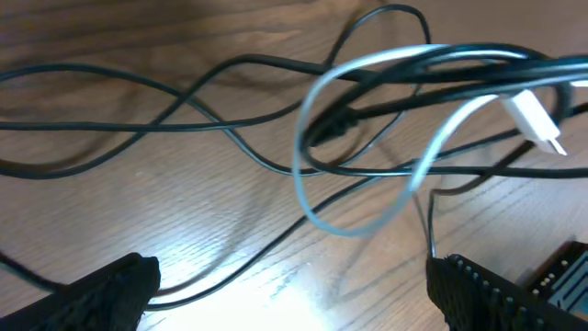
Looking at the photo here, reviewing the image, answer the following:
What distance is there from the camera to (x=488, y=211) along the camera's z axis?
0.350 metres

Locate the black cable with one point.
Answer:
[185,114]

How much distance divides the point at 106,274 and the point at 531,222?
18.64 inches

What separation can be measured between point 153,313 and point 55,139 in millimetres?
135

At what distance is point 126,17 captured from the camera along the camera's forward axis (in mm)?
199

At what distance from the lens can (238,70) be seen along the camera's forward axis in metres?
0.230

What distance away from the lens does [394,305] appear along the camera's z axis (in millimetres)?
300

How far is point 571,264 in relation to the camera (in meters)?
0.395

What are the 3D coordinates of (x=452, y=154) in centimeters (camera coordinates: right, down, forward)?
(17.0, -1.2, 32.3)

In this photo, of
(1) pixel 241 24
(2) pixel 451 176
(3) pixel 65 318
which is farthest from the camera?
(2) pixel 451 176

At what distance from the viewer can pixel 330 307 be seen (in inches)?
10.65

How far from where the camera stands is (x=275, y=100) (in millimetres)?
243

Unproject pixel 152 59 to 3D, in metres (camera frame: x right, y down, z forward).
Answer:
(-0.100, -0.074, 0.206)

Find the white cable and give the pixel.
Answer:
(432, 152)

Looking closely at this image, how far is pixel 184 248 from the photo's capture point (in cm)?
21.9

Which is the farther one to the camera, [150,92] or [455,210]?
[455,210]

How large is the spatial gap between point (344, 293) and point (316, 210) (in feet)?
0.282

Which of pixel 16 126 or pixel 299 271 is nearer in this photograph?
pixel 16 126

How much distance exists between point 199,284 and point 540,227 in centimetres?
43.3
